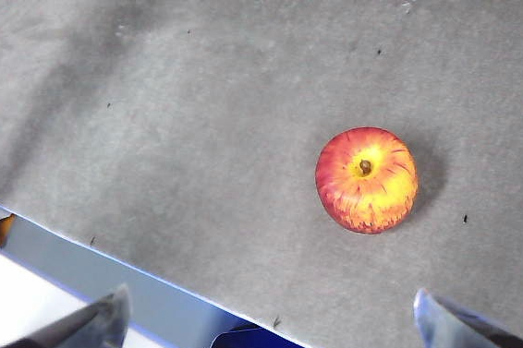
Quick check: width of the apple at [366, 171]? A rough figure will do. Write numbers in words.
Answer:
Seven centimetres
